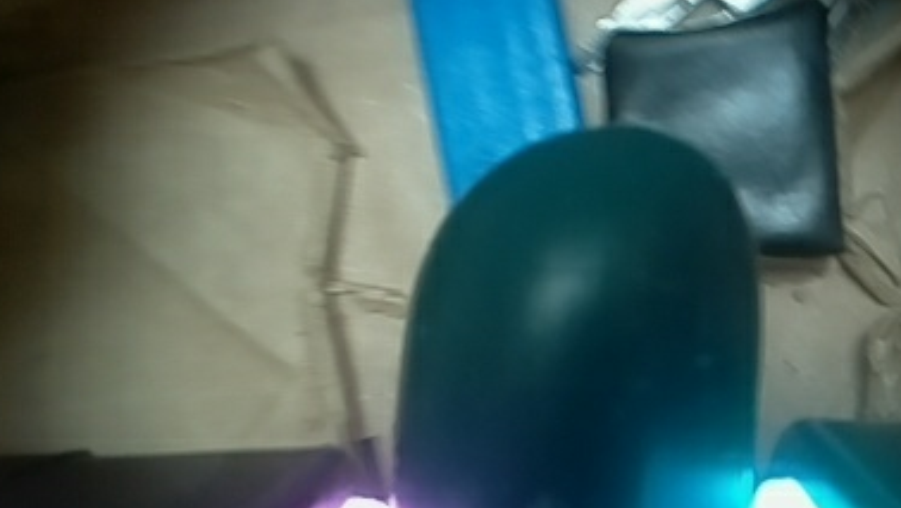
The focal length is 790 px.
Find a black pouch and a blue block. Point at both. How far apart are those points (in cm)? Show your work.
Black pouch: at (742, 91), depth ≈ 14.3 cm
Blue block: at (496, 67), depth ≈ 15.8 cm
Difference in the image plane ≈ 4.6 cm
Depth difference = 15.8 - 14.3 = 1.5 cm
Total distance = √(difference in the image plane² + depth difference²) = √(4.6² + 1.5²) = 4.8 cm
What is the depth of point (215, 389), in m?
0.171
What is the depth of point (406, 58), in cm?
17.1
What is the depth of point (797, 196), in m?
0.141
